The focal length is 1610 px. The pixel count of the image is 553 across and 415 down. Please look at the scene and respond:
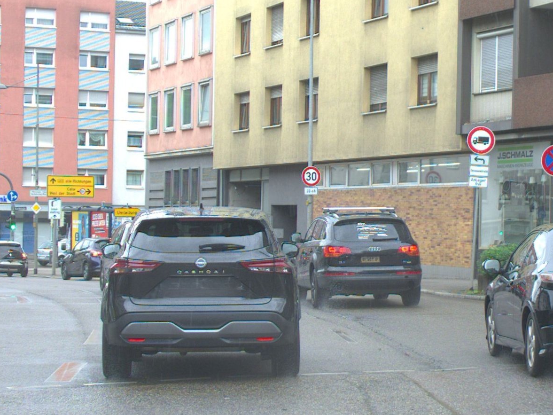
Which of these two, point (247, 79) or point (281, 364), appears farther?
point (247, 79)

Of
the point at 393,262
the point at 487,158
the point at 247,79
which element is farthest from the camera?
the point at 247,79

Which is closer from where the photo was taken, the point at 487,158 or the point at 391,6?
the point at 487,158

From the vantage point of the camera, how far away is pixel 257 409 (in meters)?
12.6

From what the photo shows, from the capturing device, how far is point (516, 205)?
41688 mm

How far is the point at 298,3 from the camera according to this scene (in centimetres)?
5426

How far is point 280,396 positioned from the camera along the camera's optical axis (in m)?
13.6

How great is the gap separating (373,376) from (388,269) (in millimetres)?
12480

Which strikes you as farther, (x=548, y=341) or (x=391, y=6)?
(x=391, y=6)

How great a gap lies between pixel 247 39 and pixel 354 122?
1112 cm

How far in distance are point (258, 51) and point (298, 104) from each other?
5.76 meters

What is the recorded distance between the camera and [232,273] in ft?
45.7

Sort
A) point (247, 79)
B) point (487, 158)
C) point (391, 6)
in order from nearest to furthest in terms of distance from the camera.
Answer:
point (487, 158) → point (391, 6) → point (247, 79)

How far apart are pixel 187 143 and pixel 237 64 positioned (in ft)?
25.4

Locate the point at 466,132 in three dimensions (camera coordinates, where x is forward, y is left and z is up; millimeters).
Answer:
(42324, -5008, 1956)

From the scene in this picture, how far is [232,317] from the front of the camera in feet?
45.7

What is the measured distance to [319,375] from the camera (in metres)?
15.1

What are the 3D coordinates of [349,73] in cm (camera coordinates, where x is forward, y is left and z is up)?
(4998, -226, 412)

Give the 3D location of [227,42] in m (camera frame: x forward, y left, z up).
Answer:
(62.17, 1.88, 6.33)

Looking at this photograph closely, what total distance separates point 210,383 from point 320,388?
105 centimetres

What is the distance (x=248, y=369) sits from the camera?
13924 mm

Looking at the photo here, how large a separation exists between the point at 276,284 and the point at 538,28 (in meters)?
26.1

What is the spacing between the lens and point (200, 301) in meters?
13.9
